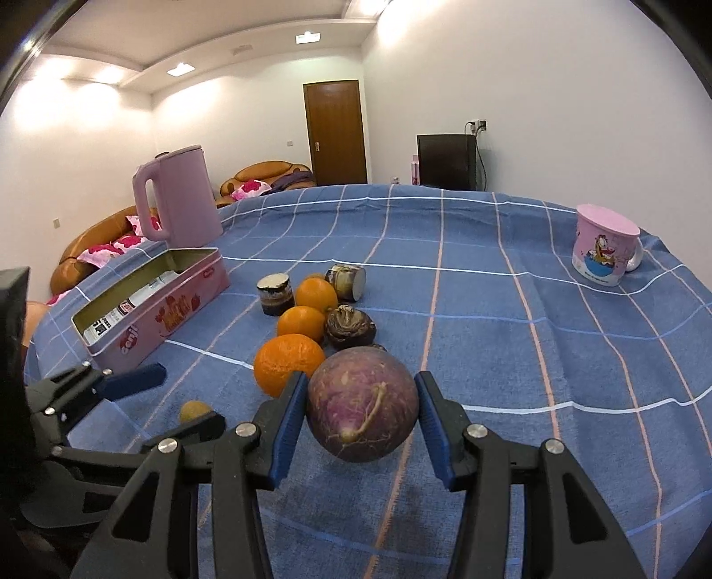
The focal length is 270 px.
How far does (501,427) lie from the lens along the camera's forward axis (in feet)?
0.433

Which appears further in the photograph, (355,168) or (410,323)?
(355,168)

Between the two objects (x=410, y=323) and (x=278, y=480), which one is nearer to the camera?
(x=278, y=480)

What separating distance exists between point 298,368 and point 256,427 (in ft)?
0.249

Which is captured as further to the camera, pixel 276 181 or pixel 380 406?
pixel 276 181

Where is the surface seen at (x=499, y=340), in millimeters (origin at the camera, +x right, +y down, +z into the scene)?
(109, 26, 192)

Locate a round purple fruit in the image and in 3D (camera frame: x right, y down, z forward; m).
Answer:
(362, 405), at (0.001, 0.034, 0.089)

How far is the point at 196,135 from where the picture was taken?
3146 mm

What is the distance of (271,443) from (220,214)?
65.5cm

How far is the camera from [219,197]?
3.699 m

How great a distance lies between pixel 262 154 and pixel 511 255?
14.396 ft

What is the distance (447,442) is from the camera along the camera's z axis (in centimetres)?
7.1

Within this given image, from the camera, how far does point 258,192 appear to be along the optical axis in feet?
10.306

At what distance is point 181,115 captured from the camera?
9.439ft

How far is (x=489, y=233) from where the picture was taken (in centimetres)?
36.8

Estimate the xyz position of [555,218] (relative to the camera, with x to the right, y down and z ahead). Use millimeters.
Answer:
(308, -138, 332)

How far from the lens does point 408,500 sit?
0.351ft

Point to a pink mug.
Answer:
(603, 251)

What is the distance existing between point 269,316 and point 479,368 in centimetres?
19.1
